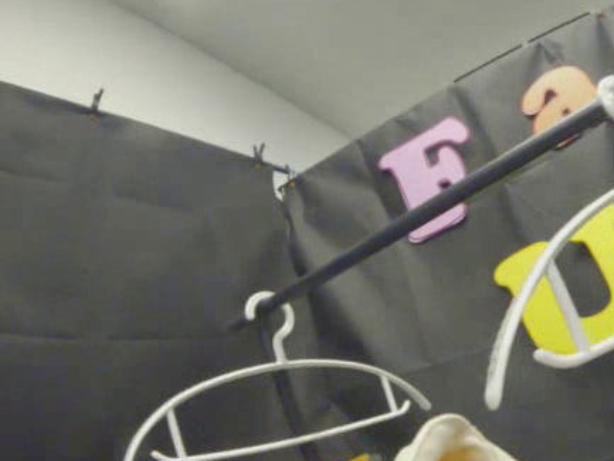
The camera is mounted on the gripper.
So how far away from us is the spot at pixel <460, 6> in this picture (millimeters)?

The depth is 2079 mm.

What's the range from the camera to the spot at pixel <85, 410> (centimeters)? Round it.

Maybe 69 cm.

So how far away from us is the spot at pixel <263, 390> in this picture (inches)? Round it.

The camera is 39 in from the spot at pixel <263, 390>.

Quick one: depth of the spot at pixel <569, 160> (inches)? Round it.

Approximately 37 in.

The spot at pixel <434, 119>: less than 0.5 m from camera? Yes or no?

No.

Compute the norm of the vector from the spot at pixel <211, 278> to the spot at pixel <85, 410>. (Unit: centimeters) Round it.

The distance is about 50 cm.

